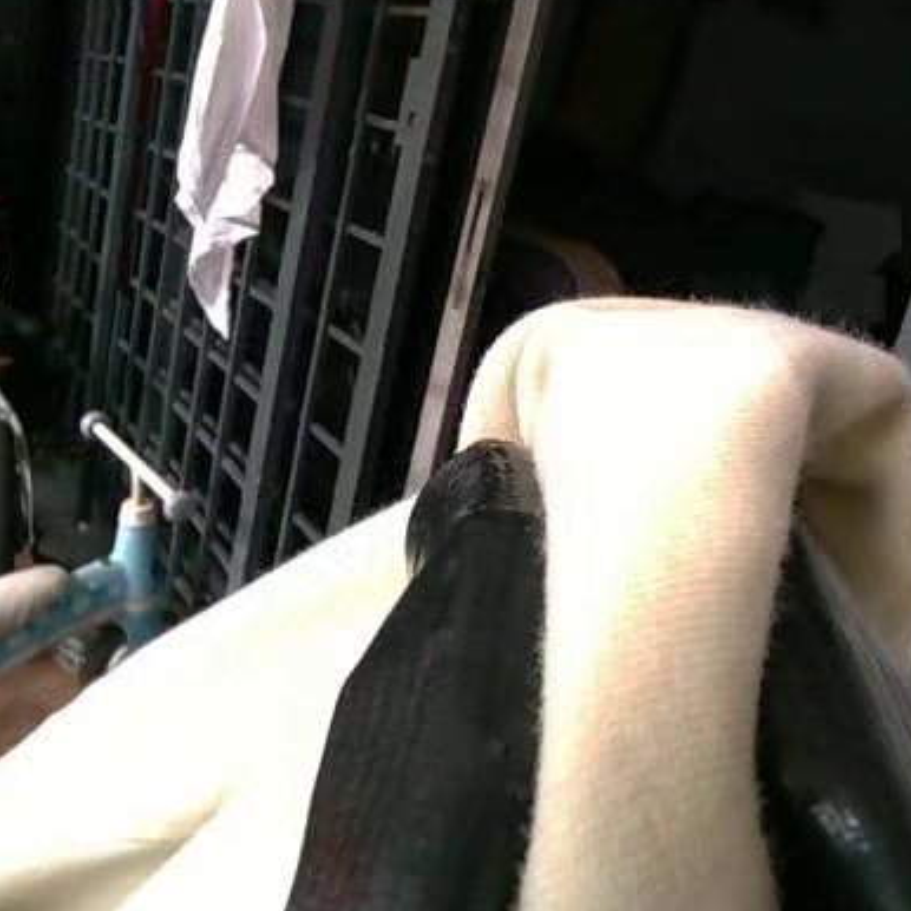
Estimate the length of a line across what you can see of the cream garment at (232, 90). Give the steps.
Actual span ~ 9.6 cm
Edges: (191, 86), (275, 96)
Span in the image = sqrt((275 - 191)**2 + (96 - 86)**2) = 85 px
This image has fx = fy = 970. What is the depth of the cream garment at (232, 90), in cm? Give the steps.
Depth = focal length * actual span / span in the image = 970 * 9.6 / 85 = 109.6 cm
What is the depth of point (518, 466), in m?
0.077
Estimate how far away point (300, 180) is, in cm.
125.2
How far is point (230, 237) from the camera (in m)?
1.343
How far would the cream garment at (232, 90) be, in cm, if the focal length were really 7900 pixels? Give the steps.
Depth = focal length * actual span / span in the image = 7900 * 9.6 / 85 = 892.2 cm
